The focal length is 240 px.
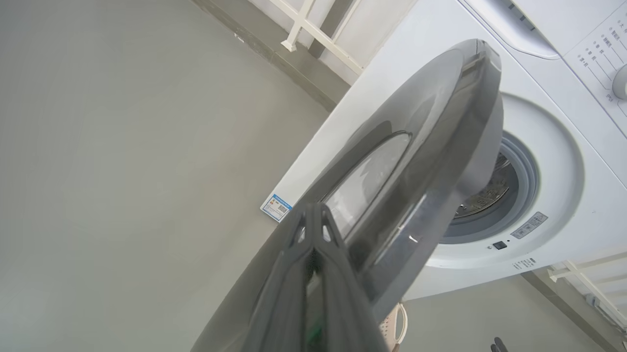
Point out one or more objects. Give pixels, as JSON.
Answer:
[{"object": "door", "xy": [441, 127]}]

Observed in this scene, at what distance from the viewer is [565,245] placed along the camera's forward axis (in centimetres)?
48.9

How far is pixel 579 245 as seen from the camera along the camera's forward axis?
0.48m

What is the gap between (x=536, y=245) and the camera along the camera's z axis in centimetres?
50.7

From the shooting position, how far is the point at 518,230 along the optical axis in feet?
1.65
